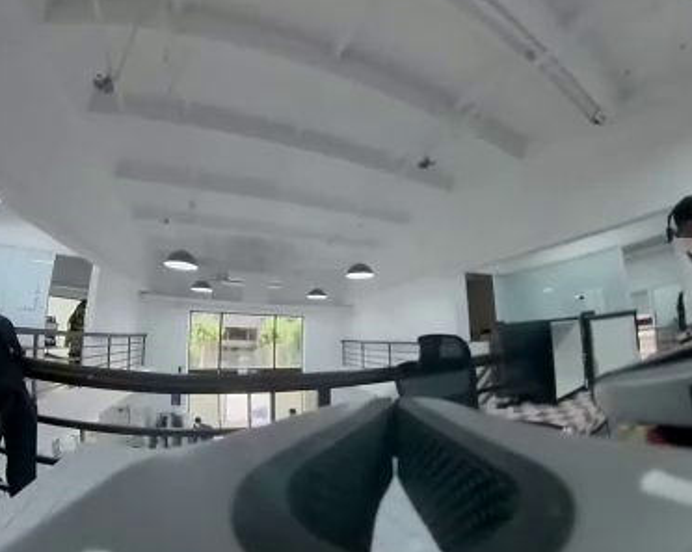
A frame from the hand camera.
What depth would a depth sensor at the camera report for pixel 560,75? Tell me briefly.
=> Pixel 560,75 sits about 1.71 m away.
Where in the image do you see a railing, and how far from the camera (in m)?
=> 235,383, 1.14 m
